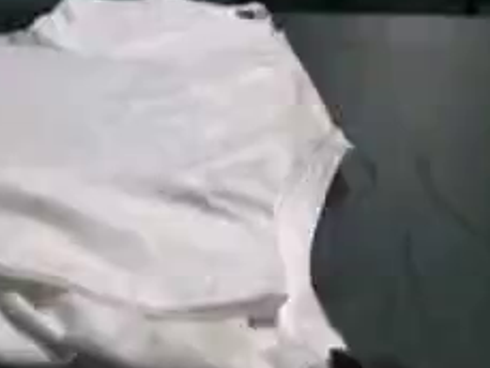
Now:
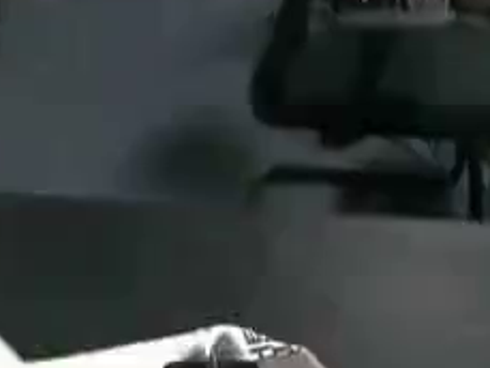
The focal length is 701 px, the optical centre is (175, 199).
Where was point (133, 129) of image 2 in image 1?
hidden
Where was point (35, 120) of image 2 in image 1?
hidden
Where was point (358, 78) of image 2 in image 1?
hidden
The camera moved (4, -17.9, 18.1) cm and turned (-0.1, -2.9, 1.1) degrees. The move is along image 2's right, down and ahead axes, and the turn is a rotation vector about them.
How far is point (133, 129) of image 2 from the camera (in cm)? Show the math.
Match in image 1: hidden, so can't triangulate
Depth by eye ≈ 253.6 cm
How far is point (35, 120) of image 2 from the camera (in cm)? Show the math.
Match in image 1: hidden, so can't triangulate
Depth by eye ≈ 265.8 cm
